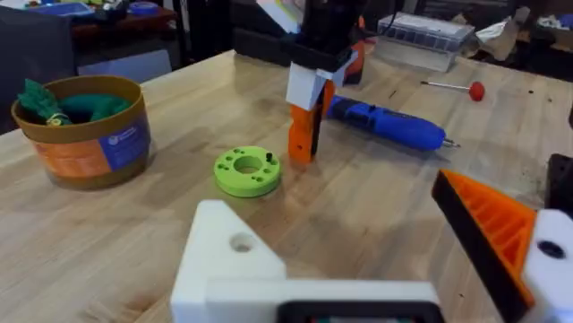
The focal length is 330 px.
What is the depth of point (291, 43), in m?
0.336
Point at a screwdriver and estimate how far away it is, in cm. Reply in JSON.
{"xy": [395, 126], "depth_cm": 50.0}
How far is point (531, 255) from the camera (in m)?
0.159
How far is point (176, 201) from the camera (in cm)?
39.9
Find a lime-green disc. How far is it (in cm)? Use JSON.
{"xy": [247, 166], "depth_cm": 45.2}
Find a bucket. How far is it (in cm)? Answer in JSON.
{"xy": [92, 152], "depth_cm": 37.0}
